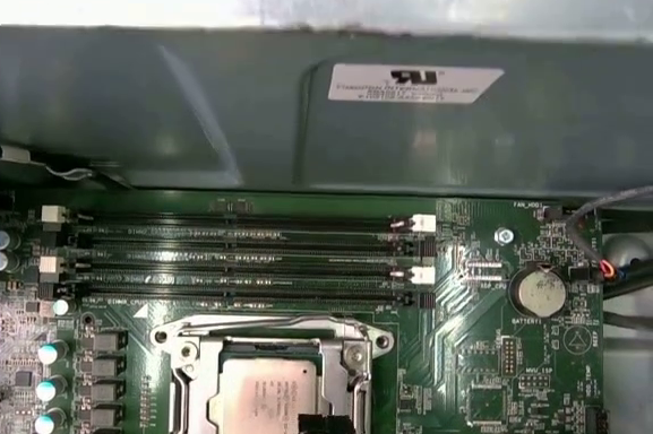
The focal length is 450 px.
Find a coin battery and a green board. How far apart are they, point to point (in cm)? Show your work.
Coin battery: pixel (539, 293), depth ~ 18.6 cm
Green board: pixel (472, 363), depth ~ 19.1 cm
Offset across the image ~ 4.0 cm
Depth offset = 19.1 - 18.6 = 0.5 cm
Total distance = sqrt(offset across the image**2 + depth offset**2) = sqrt(4.0**2 + 0.5**2) = 4.0 cm
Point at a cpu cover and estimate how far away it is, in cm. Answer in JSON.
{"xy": [199, 411], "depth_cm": 18.3}
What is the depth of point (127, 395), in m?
0.19
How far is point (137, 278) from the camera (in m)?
0.19
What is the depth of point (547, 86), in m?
0.08
